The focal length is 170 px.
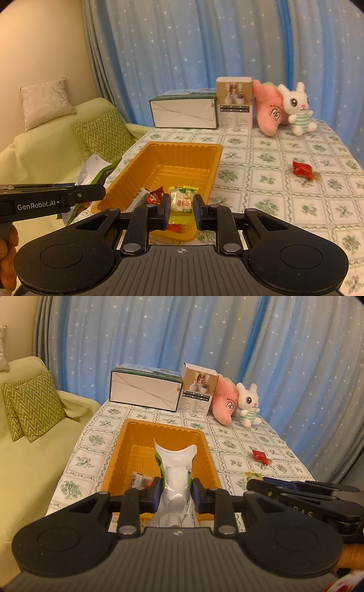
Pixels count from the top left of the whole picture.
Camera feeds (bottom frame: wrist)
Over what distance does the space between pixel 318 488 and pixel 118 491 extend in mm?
316

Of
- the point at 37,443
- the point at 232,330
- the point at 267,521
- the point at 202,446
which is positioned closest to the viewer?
the point at 267,521

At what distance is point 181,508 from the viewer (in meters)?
0.126

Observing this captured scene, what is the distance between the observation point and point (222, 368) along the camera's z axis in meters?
0.790

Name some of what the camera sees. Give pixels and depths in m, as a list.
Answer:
- orange tray [134, 441]: 0.442 m
- red wrapped candy [259, 455]: 0.500 m

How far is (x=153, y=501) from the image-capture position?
0.315ft

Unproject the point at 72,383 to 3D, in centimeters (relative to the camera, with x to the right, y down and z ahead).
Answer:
(-79.8, -42.9, 106.4)

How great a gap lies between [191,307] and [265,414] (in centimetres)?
76.0

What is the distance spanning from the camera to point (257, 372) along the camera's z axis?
0.773m

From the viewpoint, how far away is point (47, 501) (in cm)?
60.0

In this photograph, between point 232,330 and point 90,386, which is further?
point 90,386

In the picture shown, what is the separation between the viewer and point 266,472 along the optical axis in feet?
1.570

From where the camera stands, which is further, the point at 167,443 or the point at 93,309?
the point at 93,309

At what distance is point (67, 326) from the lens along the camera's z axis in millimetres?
819

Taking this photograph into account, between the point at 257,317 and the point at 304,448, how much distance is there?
3.145ft

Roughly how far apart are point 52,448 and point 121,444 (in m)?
0.729

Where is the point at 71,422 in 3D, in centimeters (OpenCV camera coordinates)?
(-71.6, -11.8, 99.2)

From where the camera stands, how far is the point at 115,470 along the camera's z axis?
11.53 inches
